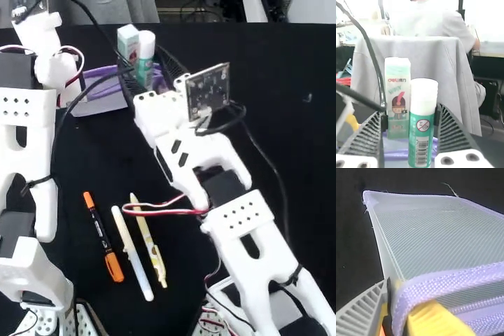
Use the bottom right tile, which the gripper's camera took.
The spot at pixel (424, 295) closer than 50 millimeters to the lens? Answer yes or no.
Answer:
no
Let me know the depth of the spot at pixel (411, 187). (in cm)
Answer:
Close to 28.7 centimeters.
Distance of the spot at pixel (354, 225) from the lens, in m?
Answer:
I'd say 0.277 meters.
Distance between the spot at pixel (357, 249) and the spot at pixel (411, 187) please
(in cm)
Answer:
~10.6 centimeters
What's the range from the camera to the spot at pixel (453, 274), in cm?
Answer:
Roughly 11.4 centimeters.
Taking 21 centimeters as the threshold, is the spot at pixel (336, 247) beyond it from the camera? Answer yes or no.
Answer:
yes
